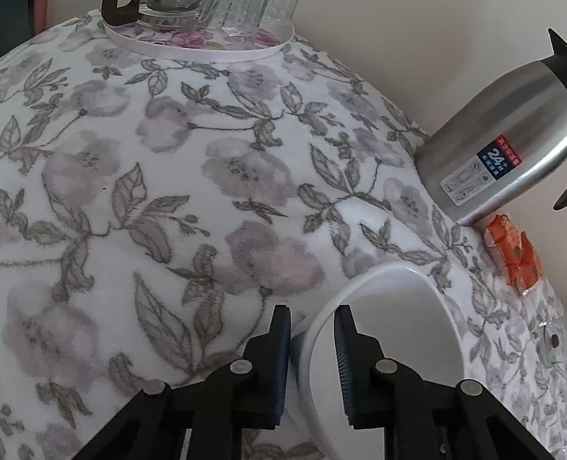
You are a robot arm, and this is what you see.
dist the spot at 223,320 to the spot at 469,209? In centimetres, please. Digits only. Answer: 28.6
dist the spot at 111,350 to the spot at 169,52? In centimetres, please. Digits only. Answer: 27.4
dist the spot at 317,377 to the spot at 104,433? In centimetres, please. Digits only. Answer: 12.6
